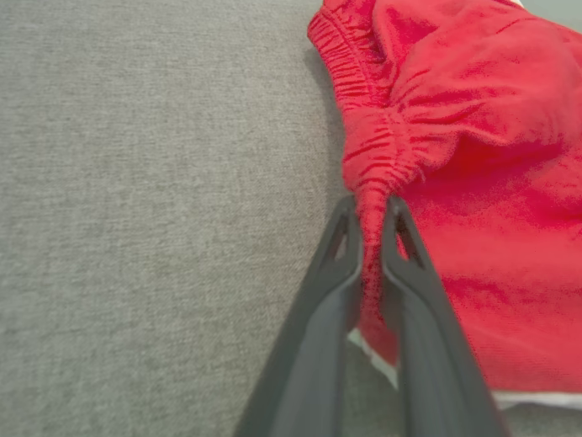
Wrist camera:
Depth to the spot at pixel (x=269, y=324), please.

roughly 12 centimetres

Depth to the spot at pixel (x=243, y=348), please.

roughly 12 centimetres

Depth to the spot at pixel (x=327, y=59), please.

roughly 19 centimetres

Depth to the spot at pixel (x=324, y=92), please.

roughly 19 centimetres

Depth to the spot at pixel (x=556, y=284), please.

roughly 13 centimetres

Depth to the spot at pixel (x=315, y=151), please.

roughly 17 centimetres

